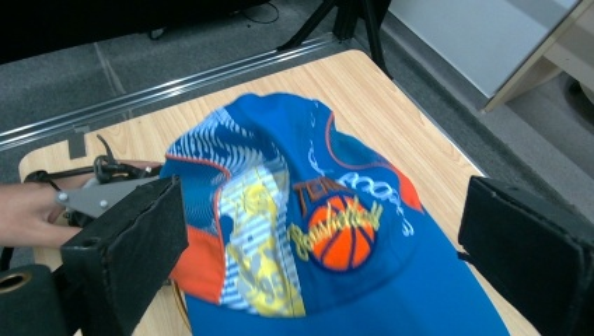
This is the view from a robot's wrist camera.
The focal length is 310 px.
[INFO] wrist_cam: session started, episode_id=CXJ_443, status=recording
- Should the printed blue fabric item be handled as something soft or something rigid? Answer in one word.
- Soft
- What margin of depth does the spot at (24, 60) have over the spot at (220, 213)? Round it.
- With the spot at (220, 213) set to zero depth, the spot at (24, 60) sits at 1.15 meters.
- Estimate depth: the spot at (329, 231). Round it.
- Measured from the camera, the spot at (329, 231) is 0.13 meters away.
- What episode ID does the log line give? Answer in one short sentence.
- The episode ID is CXJ_443.
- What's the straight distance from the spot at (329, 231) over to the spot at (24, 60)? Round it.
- Between the spot at (329, 231) and the spot at (24, 60), the distance is 1.74 meters.
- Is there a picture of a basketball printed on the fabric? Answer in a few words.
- Yes, there is one.
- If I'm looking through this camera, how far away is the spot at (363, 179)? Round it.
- Along the camera's viewing axis, the spot at (363, 179) is 0.16 meters out.
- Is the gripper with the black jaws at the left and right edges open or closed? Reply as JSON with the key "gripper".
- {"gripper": "open"}
